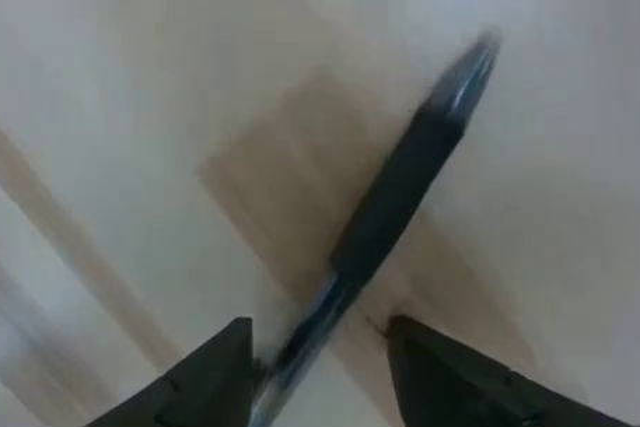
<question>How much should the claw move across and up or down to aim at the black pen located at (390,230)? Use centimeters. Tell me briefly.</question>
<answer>1.4 centimeters right and 2.5 centimeters up, then it's aligned.</answer>
